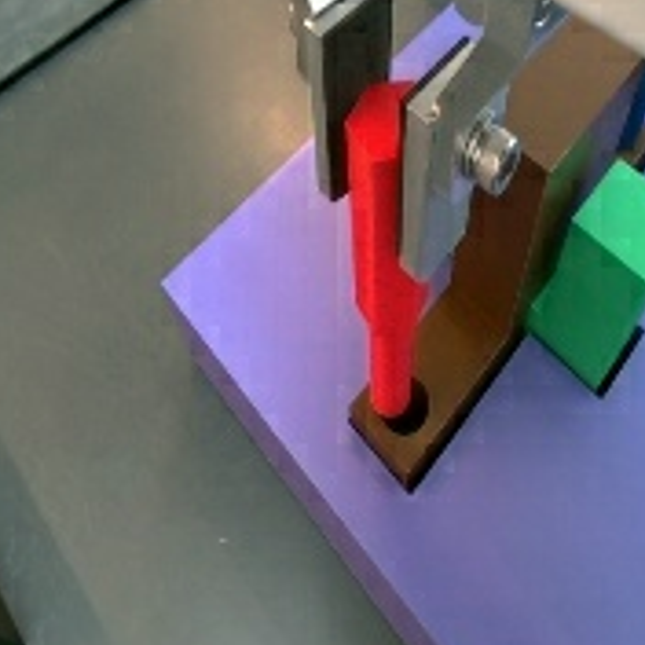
Q1. Give me the range from the camera to pixel (459, 639). I need it in centimeters.
A1. Approximately 19.1 centimetres

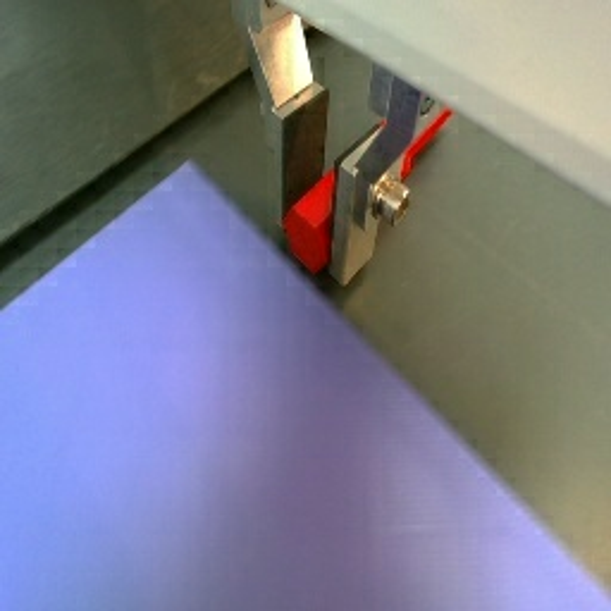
Q2. Give me the range from the camera to pixel (68, 509). I need it in centimeters.
A2. Approximately 6.1 centimetres

